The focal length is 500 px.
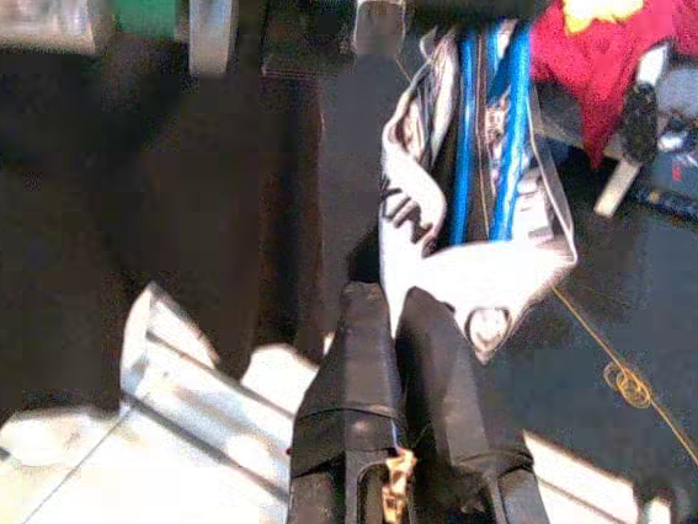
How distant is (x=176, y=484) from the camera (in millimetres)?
837

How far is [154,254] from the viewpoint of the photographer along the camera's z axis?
0.447 metres

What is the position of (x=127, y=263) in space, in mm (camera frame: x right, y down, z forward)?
(-205, 2, 454)

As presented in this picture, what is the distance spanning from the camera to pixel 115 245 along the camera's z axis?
0.433 m

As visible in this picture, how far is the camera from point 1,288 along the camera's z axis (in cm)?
40.0

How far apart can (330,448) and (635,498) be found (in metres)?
1.024

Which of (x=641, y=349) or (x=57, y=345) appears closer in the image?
(x=57, y=345)

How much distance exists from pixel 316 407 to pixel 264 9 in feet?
0.375

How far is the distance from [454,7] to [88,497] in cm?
92.6

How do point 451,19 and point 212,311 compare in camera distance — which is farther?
point 212,311

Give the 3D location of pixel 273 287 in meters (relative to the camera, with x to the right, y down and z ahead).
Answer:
(-0.082, 0.027, 0.539)

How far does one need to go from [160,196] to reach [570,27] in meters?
1.078

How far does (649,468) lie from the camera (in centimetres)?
90.7

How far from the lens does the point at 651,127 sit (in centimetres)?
97.3

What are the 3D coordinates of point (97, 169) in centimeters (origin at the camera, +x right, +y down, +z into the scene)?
(-19.5, -7.2, 37.7)

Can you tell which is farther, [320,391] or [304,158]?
[304,158]

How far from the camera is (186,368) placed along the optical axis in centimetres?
96.6

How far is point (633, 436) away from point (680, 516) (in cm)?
14.7

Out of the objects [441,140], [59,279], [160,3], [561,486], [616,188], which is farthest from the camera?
[616,188]

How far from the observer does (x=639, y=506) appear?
87.0cm

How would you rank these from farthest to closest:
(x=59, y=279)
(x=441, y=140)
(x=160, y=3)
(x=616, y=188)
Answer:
1. (x=616, y=188)
2. (x=59, y=279)
3. (x=441, y=140)
4. (x=160, y=3)

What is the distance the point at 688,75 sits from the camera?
43.31 inches
